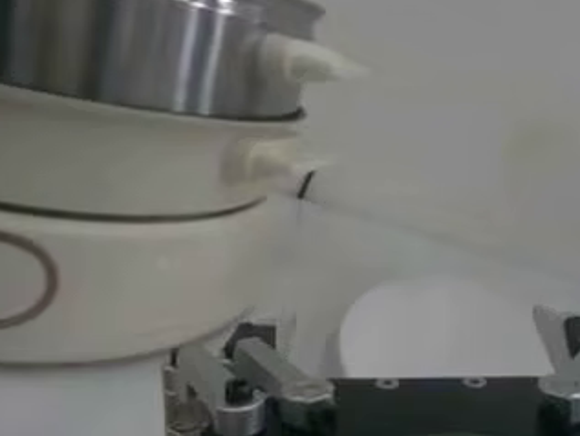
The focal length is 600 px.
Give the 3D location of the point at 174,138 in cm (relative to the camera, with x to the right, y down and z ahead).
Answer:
(-5.6, -4.0, 31.1)

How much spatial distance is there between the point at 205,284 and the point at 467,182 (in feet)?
1.398

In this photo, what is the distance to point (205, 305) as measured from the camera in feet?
1.225

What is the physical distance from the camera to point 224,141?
32.6 cm

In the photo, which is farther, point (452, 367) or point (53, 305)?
point (452, 367)

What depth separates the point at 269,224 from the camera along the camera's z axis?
41.4 cm

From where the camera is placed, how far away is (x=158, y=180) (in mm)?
317

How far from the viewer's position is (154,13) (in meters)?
0.287

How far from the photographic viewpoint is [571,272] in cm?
68.0

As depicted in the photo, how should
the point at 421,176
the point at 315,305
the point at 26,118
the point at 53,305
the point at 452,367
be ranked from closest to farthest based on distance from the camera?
the point at 26,118 → the point at 53,305 → the point at 452,367 → the point at 315,305 → the point at 421,176

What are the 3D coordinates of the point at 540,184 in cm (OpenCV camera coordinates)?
(29.2, -3.9, 66.8)

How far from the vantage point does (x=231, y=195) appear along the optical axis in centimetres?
35.0

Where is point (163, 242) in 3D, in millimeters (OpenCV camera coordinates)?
(-64, 12, 330)

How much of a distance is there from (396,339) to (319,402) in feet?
0.957

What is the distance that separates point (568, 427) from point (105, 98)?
238 mm

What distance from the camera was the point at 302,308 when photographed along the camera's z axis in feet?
1.577

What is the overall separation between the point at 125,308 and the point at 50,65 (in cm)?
12.8

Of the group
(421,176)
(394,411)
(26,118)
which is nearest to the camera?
(394,411)

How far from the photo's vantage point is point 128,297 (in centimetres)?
33.3

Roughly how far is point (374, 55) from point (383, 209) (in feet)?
0.604

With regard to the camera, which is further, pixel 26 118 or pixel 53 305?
pixel 53 305

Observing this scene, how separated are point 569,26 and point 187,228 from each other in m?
0.507

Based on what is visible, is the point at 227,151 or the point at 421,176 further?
the point at 421,176
